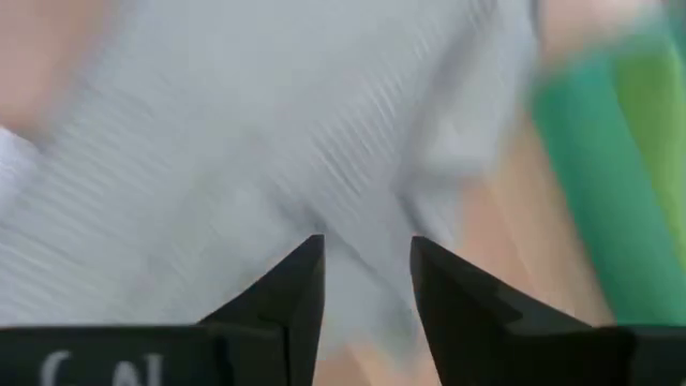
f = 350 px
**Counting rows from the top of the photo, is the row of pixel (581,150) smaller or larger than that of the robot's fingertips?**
Smaller

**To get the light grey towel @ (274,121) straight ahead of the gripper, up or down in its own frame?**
Up

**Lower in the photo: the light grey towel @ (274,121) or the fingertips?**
The fingertips

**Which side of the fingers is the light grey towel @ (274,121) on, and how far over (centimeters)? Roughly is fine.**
Left: 5cm

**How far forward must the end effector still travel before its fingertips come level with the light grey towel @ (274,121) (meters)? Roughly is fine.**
Approximately 0.12m

